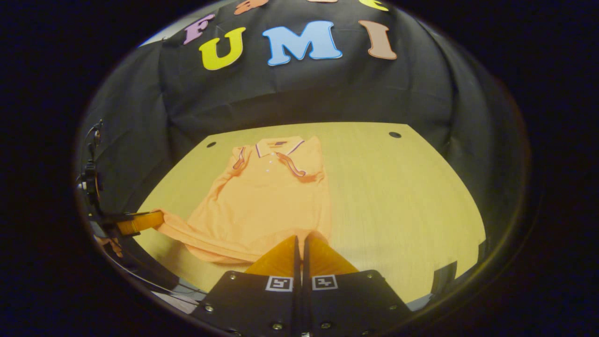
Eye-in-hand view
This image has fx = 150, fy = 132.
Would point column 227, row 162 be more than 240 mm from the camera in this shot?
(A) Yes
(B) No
(A)
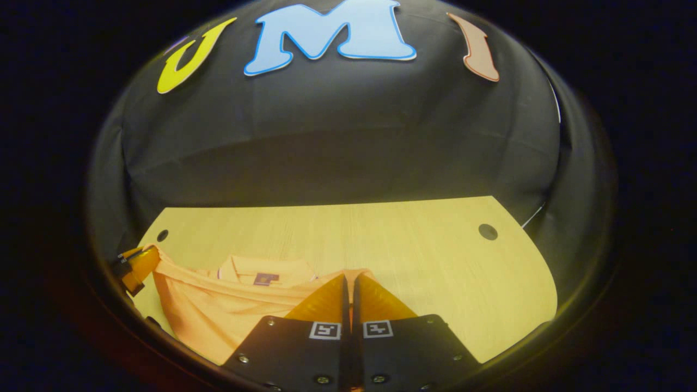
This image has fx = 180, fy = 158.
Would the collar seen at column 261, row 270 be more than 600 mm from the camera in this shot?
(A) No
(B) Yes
(A)
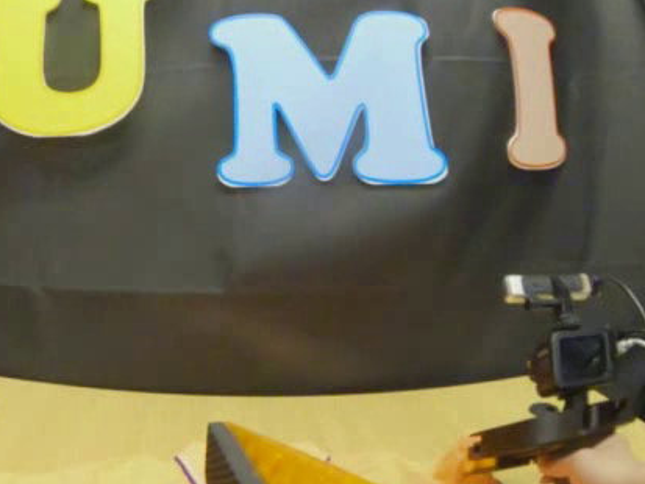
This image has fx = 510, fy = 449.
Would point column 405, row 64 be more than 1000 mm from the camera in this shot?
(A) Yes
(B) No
(B)
